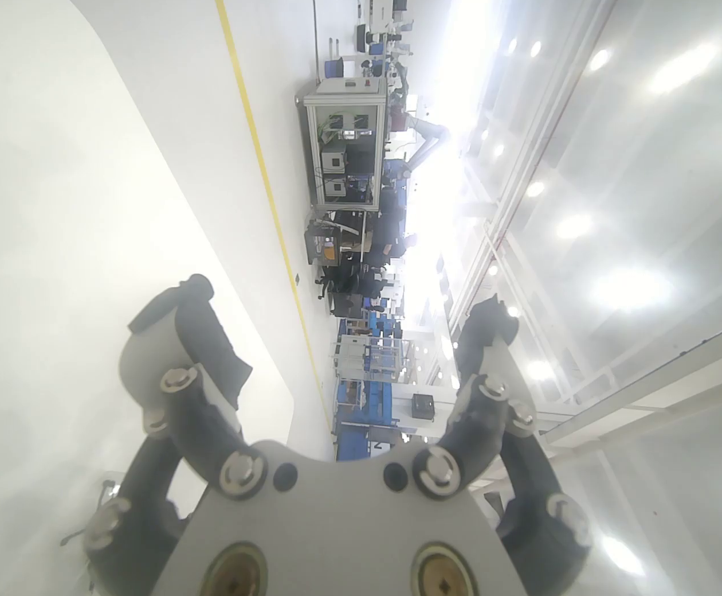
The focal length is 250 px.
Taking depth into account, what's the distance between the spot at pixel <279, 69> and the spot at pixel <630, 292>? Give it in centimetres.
Somewhere around 508cm.

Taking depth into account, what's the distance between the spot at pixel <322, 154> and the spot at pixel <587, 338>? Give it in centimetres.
Somewhere around 490cm.

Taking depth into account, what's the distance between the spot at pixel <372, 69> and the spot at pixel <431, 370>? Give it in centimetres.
Somewhere around 591cm.

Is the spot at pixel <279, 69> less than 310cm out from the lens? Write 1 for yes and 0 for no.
1

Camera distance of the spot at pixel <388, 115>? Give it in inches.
Maybe 109in.

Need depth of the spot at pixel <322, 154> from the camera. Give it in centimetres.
Around 287cm.

